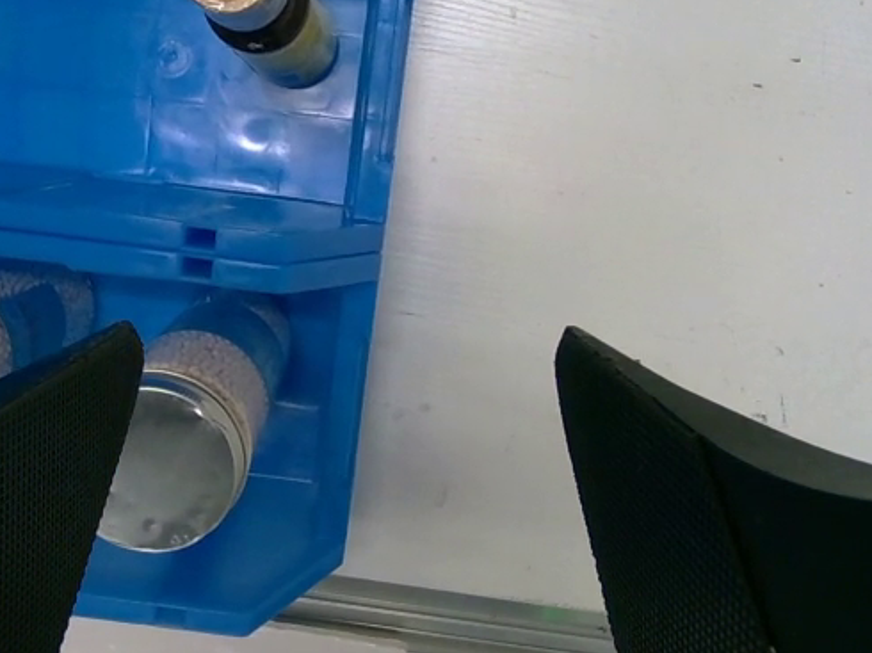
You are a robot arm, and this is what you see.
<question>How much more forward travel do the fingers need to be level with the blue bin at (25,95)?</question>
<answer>20.2 cm.</answer>
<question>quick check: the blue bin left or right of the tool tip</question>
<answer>Left.</answer>
